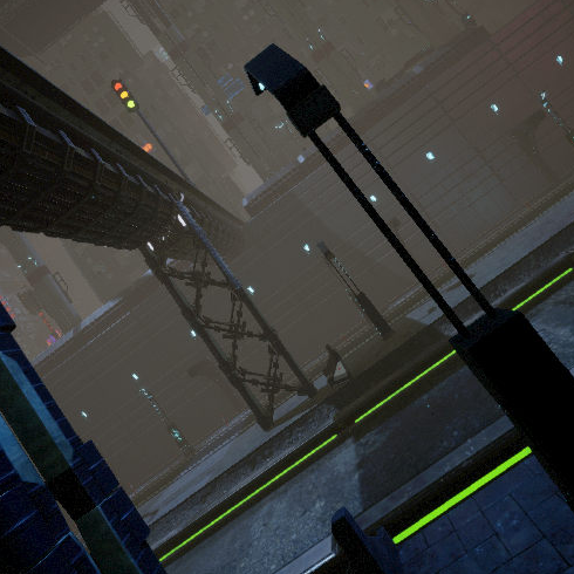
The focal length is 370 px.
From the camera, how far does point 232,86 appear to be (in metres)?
36.7

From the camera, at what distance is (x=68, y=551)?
144 inches

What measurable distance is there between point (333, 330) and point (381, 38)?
33323 millimetres

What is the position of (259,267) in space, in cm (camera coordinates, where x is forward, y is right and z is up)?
(3059, -220, 161)

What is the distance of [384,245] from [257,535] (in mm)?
22612

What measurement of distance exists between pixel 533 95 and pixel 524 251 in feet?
68.7

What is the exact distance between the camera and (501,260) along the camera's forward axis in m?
16.3

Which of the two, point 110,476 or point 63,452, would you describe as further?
point 110,476

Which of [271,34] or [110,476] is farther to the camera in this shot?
[271,34]

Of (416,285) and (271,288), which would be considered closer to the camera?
(416,285)

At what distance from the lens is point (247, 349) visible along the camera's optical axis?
3065cm

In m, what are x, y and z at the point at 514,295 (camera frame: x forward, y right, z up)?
(12.59, 7.81, -0.29)

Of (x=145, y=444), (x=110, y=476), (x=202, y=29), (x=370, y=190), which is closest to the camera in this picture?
(x=110, y=476)

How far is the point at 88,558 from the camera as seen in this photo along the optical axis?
12.4 ft

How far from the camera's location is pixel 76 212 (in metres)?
12.0

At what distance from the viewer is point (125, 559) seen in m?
4.14

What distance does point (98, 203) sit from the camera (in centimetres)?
1253

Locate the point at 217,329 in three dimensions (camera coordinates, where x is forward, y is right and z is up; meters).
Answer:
(17.44, -3.18, -1.95)

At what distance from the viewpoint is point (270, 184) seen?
3118 centimetres

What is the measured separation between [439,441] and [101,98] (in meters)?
49.1

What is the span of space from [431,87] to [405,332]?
22.6m

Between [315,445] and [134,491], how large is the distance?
64.2ft

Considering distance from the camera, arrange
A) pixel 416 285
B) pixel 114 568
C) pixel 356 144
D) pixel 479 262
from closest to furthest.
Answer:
pixel 356 144 < pixel 114 568 < pixel 479 262 < pixel 416 285
